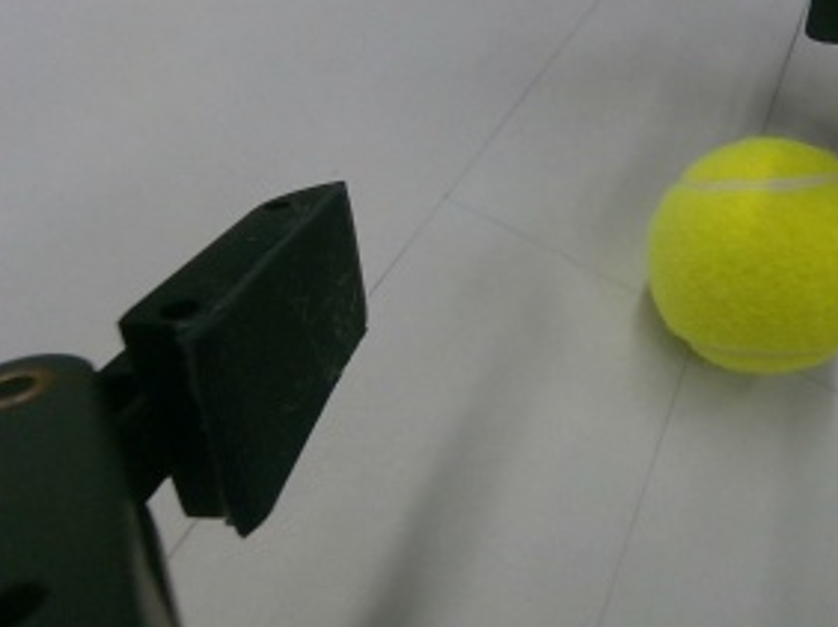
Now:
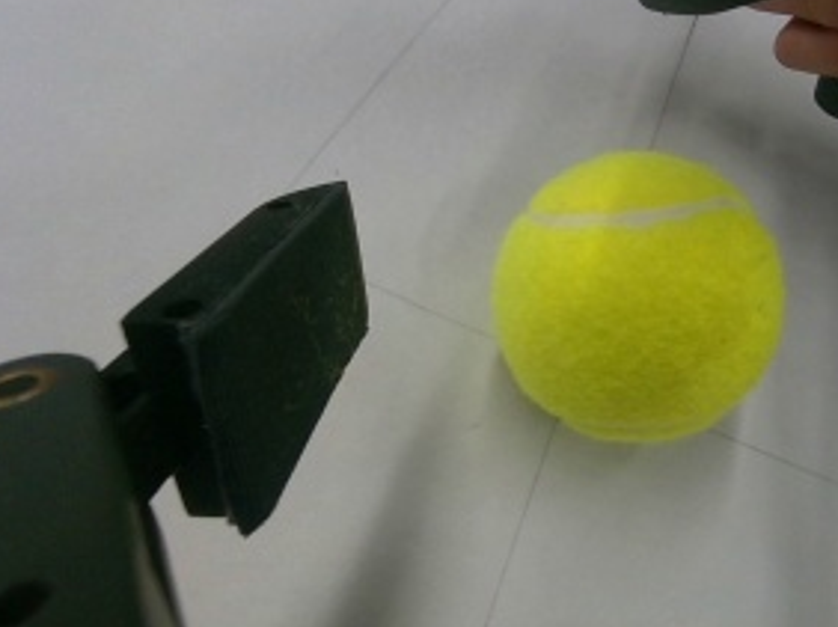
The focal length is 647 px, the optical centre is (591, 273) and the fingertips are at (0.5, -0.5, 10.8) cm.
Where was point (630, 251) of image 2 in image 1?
[775, 207]
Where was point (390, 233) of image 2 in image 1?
[549, 204]
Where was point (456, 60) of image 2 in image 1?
[594, 69]
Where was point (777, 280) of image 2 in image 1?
out of view
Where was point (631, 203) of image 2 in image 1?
[774, 173]
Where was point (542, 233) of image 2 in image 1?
[698, 196]
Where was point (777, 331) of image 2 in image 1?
out of view
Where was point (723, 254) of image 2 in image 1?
out of view
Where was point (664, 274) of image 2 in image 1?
[801, 226]
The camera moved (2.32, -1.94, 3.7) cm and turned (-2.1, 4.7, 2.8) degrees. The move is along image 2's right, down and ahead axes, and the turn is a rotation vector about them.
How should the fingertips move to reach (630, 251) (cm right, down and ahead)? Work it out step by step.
Match in image 1: (775, 207)
Lens distortion: small
Corrected for the turn = (775, 207) rotated by (2.1, -4.7, -2.8) degrees = (716, 177)
Shift in x = 716 - 630 = 86 px
Pixels from centre = 716 - 591 = 125 px
Depth = (focal length × move right - pixels from centre × move ahead) / shift = (647 × 2.32 - 125 × 3.7) / 86 = (1501.04 - 462.5) / 86 = 1038.54 / 86 = 12.1 cm
Right of the camera = (x - centre x) × depth / focal length = (630 - 591) × 12.1 / 647 = 0.7 cm
Down from the camera = (y - centre y) × depth / focal length = (251 - 273) × 12.1 / 647 = -0.4 cm
From the fingertips = (right, down, depth) - fingertips = (0.7, -0.4, 12.1) - (0.5, -0.5, 10.8) = (0.2, 0.1, 1.3) cm
Would the fingertips close on that exact spot? maybe
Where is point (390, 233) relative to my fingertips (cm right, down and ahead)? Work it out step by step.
Match in image 1: (549, 204)
Lens distortion: small
Corrected for the turn = (549, 204) rotated by (2.1, -4.7, -2.8) degrees = (491, 183)
Shift in x = 491 - 390 = 101 px
Pixels from centre = 491 - 591 = -100 px
Depth = (focal length × move right - pixels from centre × move ahead) / shift = (647 × 2.32 - (-100) × 3.7) / 101 = (1501.04 - (-370)) / 101 = 1871.04 / 101 = 18.5 cm
Right of the camera = (x - centre x) × depth / focal length = (390 - 591) × 18.5 / 647 = -5.7 cm
Down from the camera = (y - centre y) × depth / focal length = (233 - 273) × 18.5 / 647 = -1.1 cm
From the fingertips = (right, down, depth) - fingertips = (-5.7, -1.1, 18.5) - (0.5, -0.5, 10.8) = (-6.2, -0.6, 7.7) cm
Would the fingertips close on that exact spot? no
